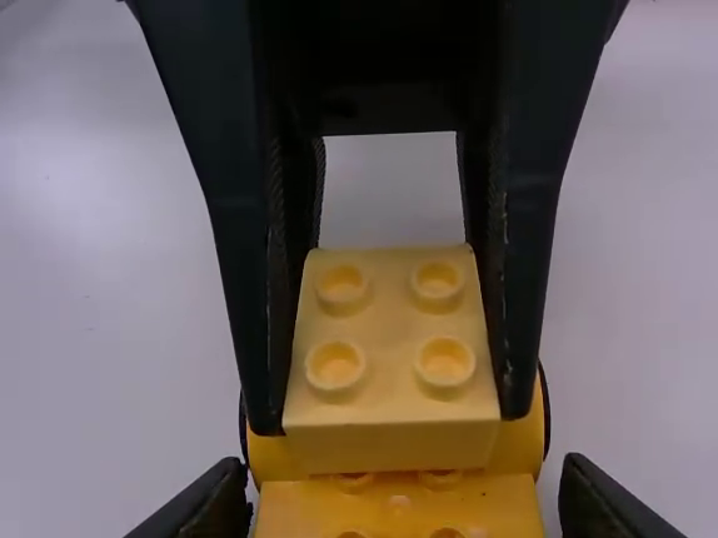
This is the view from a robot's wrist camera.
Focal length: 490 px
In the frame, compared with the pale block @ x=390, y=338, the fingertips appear lower.
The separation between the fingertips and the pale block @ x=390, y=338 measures 3.2 cm.
